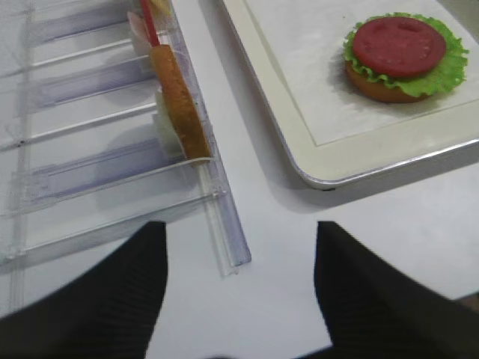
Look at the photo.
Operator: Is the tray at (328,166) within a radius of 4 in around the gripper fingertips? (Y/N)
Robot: N
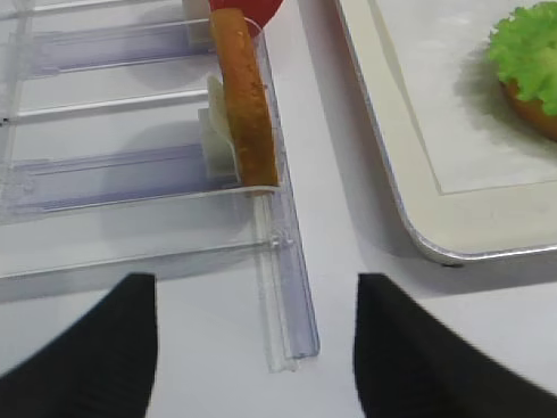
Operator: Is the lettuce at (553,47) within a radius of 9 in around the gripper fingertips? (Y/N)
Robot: N
